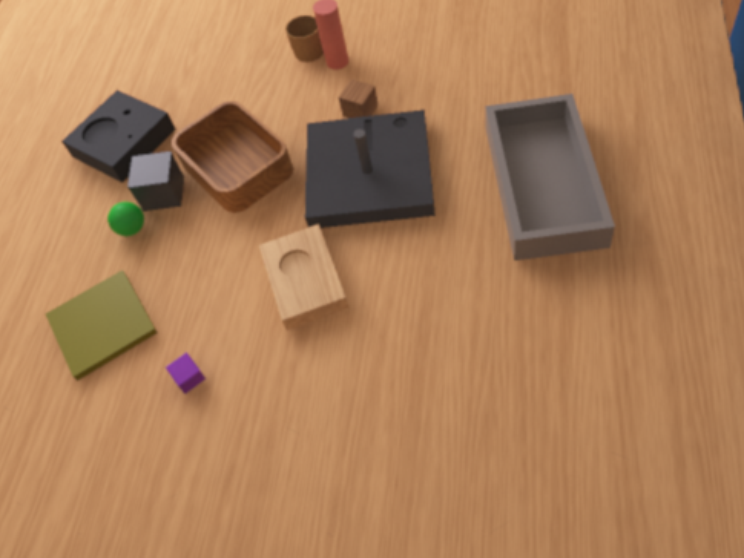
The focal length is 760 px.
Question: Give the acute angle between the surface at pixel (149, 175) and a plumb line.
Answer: 89°

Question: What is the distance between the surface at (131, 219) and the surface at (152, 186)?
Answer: 1.6 inches

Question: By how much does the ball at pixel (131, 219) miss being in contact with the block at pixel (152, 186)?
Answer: 0.2 inches

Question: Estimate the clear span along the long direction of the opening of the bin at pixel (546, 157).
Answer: 6.0 inches

